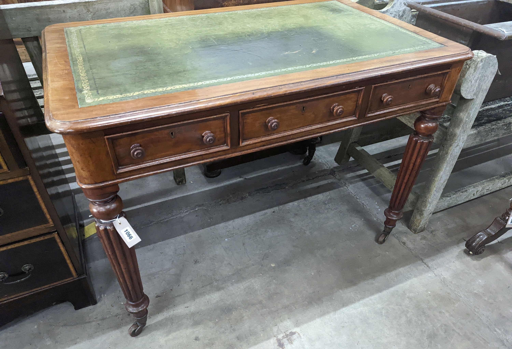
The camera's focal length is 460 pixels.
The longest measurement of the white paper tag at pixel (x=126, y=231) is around 0.09m.
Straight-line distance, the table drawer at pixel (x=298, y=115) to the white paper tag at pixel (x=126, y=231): 0.63m.
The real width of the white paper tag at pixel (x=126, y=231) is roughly 0.04m.
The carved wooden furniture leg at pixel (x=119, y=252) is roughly 0.09m across.
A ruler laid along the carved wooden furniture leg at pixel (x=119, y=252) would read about 0.47m.
